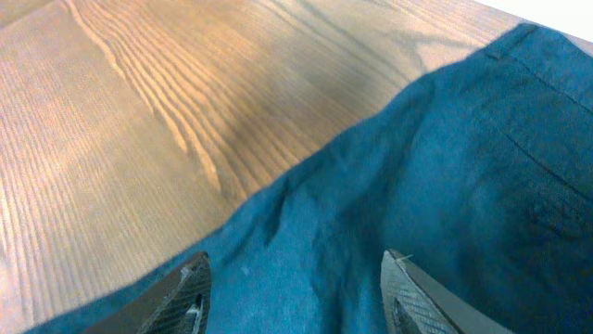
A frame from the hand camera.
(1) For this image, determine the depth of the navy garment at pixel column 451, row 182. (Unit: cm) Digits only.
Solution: 23.2
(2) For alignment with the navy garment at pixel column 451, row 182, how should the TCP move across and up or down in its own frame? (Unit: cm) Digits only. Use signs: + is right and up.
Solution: [12.2, -3.7]
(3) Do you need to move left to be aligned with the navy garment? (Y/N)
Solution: N.
